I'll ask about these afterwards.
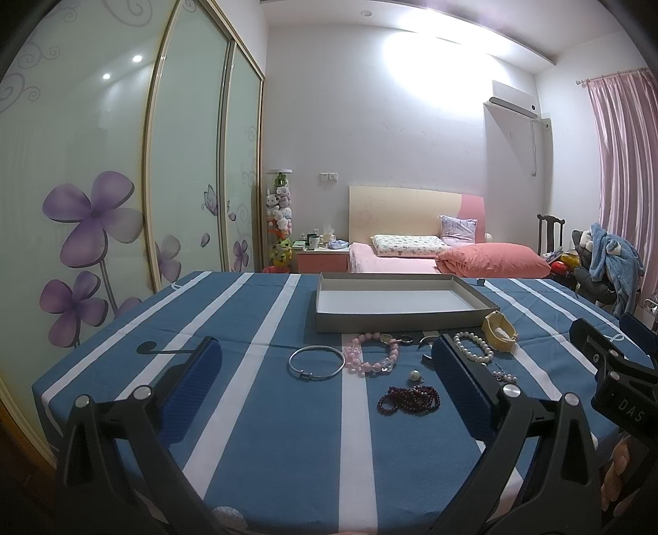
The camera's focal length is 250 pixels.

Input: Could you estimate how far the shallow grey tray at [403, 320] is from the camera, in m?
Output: Relative to the camera, the shallow grey tray at [403, 320] sits at a depth of 0.37 m.
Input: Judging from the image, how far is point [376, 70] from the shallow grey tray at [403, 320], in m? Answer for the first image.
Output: Point [376, 70] and the shallow grey tray at [403, 320] are 2.74 m apart.
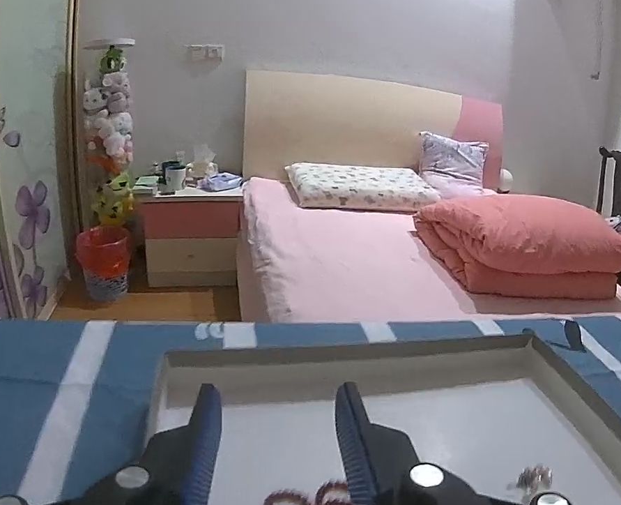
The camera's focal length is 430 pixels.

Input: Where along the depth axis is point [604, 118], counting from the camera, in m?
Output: The distance between the lens and point [604, 118] is 2.50 m.
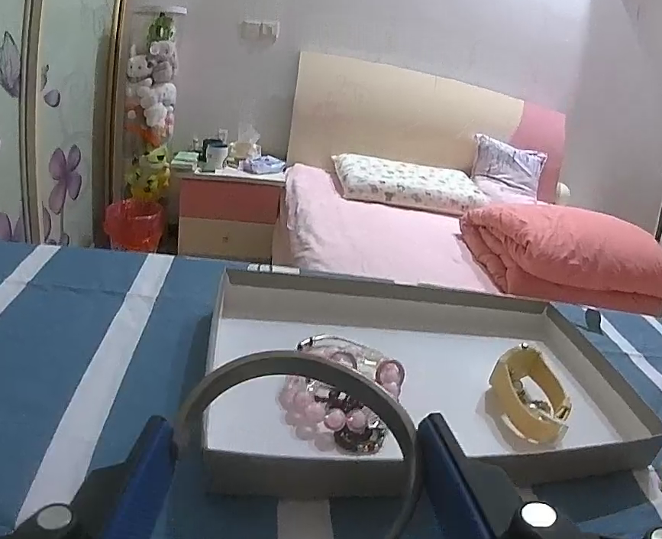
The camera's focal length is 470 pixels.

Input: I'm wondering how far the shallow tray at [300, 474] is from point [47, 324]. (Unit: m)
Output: From point [47, 324] to the shallow tray at [300, 474] it is 0.24 m.
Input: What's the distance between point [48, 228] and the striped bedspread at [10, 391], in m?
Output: Measured point to point, point [48, 228] and the striped bedspread at [10, 391] are 1.50 m apart.
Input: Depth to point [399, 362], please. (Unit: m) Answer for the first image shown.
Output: The distance between the lens and point [399, 362] is 0.31 m.
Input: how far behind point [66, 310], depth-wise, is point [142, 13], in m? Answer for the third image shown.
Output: Depth-wise, point [142, 13] exceeds point [66, 310] by 1.46 m.
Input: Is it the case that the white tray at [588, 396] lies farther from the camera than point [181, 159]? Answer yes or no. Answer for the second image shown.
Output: No
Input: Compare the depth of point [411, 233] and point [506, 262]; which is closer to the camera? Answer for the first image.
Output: Point [411, 233] and point [506, 262] differ in depth, and the closer of them is point [506, 262].
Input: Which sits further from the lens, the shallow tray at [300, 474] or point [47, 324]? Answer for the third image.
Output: From the camera's viewpoint, the farther of point [47, 324] and the shallow tray at [300, 474] is point [47, 324].
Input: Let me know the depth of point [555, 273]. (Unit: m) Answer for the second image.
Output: Point [555, 273] sits 1.19 m from the camera.
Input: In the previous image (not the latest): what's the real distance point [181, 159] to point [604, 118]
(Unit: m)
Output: Point [604, 118] lies at a distance from point [181, 159] of about 2.89 m.
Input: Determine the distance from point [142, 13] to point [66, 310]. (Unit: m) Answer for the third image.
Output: Taking depth into account, point [142, 13] and point [66, 310] are 2.00 m apart.
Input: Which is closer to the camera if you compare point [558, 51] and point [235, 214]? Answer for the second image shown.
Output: Between point [235, 214] and point [558, 51], the nearer to the camera turns out to be point [235, 214].
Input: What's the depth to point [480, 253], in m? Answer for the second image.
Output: The range from the camera to point [480, 253] is 1.18 m.
